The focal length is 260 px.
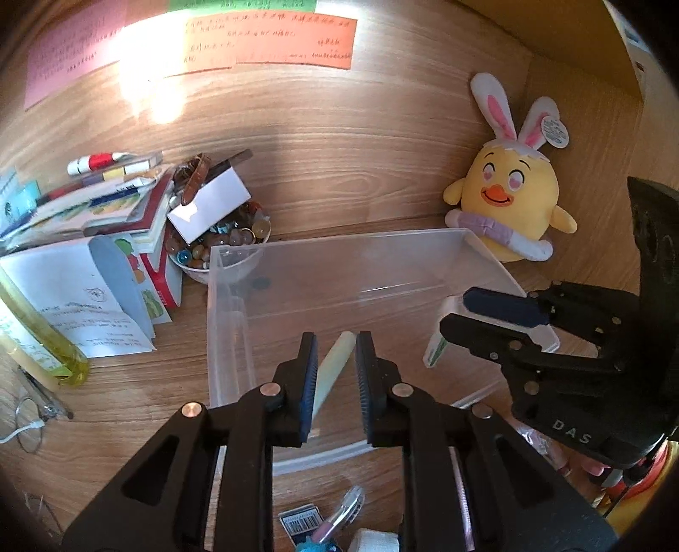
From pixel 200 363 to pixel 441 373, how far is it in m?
0.217

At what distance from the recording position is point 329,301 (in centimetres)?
26.1

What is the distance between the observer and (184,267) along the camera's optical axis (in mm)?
203

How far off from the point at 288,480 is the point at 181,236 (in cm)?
22.4

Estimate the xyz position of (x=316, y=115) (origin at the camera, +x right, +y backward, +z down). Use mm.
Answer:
(-26, -247, -174)

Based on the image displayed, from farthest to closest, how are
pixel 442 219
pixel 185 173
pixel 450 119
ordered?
pixel 442 219 > pixel 450 119 > pixel 185 173

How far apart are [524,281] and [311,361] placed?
37.6cm

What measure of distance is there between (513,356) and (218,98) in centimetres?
30.7

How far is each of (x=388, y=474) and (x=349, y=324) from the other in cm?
14.1

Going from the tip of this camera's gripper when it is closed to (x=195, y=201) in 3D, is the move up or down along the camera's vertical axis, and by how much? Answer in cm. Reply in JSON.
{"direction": "up", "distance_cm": 9.7}

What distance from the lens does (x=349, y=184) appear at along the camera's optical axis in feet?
1.067

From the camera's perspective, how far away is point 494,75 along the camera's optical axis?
25.3 cm

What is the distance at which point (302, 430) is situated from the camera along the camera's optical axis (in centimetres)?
6.4

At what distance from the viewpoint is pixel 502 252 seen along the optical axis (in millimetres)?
301

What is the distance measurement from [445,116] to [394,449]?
39.1cm

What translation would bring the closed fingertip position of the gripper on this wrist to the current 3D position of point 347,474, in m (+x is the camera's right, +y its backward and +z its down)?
(0.006, -0.018, 0.109)

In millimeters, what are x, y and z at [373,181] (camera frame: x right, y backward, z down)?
(46, -335, -126)

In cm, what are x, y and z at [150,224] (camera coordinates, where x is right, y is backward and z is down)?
(-14.0, -15.3, -3.7)

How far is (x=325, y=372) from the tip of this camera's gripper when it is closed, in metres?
0.070

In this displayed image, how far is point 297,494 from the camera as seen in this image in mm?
133

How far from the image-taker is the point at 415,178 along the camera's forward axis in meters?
0.355

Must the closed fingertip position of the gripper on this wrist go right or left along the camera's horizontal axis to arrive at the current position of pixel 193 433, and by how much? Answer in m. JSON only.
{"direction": "left", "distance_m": 0.040}

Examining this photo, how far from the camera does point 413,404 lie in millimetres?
68

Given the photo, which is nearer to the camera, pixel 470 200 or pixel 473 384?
pixel 473 384

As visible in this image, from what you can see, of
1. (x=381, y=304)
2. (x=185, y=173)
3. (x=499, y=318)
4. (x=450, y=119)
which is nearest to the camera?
(x=499, y=318)

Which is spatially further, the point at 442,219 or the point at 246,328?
the point at 442,219
